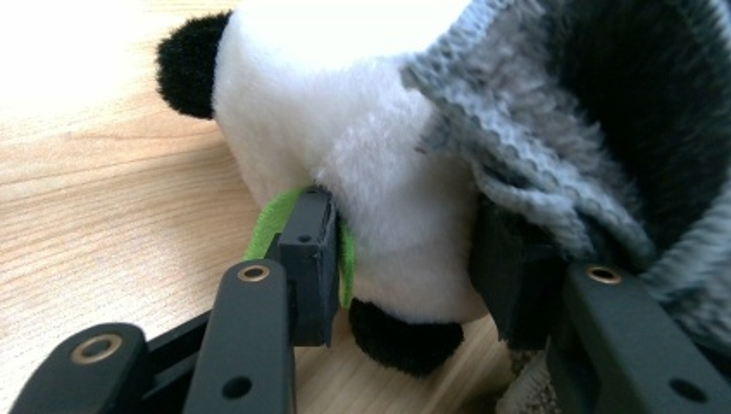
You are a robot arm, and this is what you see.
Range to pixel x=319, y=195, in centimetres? Looks like 9.2 cm.
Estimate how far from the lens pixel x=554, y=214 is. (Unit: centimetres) Estimated at 7.5 cm.
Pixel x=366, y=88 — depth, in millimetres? That's 83 mm.
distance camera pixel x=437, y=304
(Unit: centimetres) Approximately 9.8 cm.
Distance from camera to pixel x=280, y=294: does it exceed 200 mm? No
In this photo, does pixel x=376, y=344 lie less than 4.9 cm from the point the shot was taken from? No
